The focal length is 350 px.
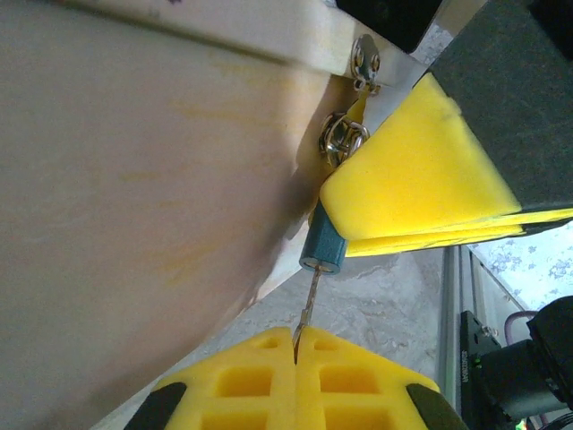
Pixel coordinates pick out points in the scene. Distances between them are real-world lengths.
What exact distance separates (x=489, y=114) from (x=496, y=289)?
629 millimetres

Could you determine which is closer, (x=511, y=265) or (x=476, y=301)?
(x=476, y=301)

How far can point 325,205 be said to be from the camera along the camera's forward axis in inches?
3.27

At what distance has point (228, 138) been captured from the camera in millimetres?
57

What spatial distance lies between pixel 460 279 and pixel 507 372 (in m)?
0.240

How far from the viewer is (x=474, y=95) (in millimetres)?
62

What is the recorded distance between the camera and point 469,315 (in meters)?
0.436

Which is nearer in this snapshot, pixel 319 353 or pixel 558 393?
pixel 319 353

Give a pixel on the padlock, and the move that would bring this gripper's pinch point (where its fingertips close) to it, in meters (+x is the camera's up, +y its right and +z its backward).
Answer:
(322, 247), offset (0.027, 0.007, 0.012)

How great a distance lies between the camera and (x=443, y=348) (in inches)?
14.71

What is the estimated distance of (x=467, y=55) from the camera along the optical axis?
6.1cm

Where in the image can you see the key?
[310, 296]

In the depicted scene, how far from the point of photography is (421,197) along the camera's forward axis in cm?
7.2

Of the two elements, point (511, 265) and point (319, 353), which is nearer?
point (319, 353)

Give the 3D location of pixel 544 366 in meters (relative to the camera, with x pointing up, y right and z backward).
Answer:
(-0.117, 0.201, -0.268)

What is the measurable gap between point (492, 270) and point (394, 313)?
0.378 metres

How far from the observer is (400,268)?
0.419 m

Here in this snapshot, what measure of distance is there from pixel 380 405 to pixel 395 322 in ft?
1.006

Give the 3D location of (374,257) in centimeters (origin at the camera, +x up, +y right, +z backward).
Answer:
(-4.7, 10.0, -39.1)
